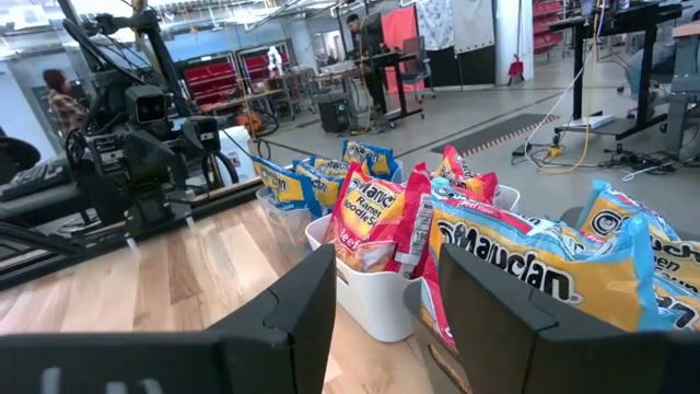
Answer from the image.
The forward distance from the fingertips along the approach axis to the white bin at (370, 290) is 6.2 in.
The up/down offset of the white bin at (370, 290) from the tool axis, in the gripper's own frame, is 4.8 in down.
